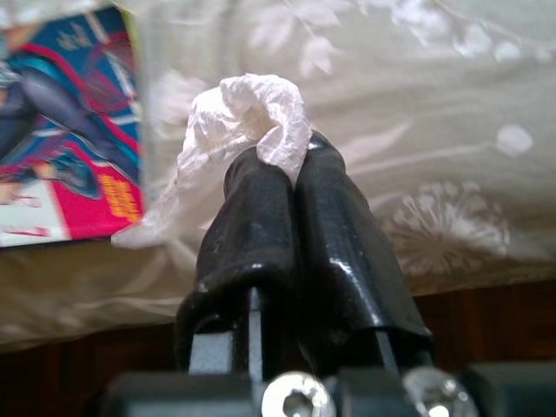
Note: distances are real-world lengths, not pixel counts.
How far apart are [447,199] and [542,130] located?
78mm

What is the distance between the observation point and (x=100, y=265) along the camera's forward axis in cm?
23.7

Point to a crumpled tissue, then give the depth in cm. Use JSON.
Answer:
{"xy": [248, 117], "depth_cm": 9.4}

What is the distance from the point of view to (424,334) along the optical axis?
7.0 centimetres

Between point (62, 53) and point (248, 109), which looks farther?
point (62, 53)

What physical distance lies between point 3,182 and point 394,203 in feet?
0.835

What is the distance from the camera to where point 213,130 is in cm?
10.3

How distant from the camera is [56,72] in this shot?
22.9 centimetres

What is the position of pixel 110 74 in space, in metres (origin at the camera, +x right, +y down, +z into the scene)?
(-0.109, -0.086, 0.228)

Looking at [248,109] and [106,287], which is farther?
[106,287]

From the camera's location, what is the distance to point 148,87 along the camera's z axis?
9.31 inches

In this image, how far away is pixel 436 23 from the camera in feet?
0.819

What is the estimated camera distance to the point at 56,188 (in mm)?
219

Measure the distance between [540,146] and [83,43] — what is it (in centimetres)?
31.5

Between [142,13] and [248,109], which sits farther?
[142,13]

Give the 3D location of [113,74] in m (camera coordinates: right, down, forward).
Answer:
(-0.107, -0.086, 0.228)

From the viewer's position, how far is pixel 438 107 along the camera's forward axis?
9.39 inches

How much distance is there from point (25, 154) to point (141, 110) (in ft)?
0.257
